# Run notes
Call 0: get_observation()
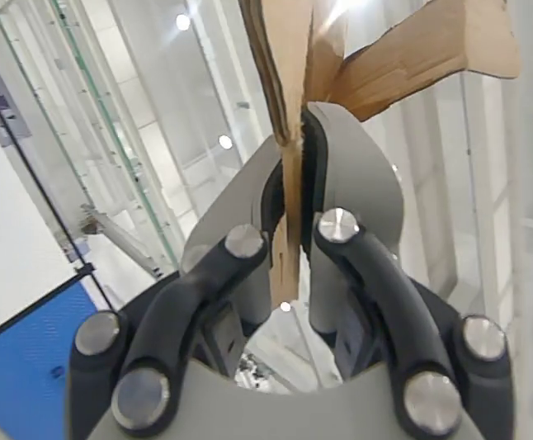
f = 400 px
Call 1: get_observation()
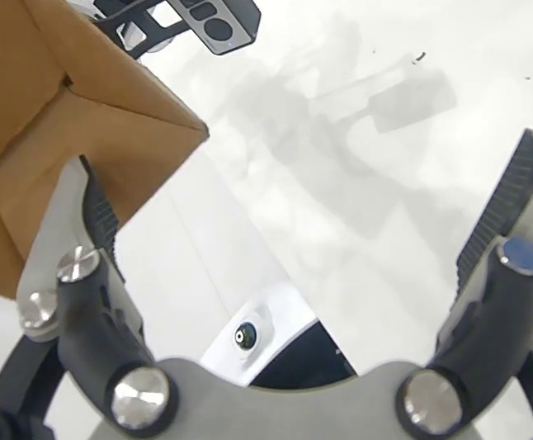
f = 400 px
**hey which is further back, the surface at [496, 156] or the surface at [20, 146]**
The surface at [496, 156]

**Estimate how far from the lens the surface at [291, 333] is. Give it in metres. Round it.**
About 0.7 meters

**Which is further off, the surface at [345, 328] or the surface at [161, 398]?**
The surface at [345, 328]

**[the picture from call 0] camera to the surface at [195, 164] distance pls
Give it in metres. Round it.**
About 6.0 meters

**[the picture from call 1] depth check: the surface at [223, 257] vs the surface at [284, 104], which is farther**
The surface at [223, 257]

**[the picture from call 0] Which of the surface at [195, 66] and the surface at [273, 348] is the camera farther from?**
The surface at [273, 348]

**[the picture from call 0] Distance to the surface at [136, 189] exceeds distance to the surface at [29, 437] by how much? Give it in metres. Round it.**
About 2.5 meters

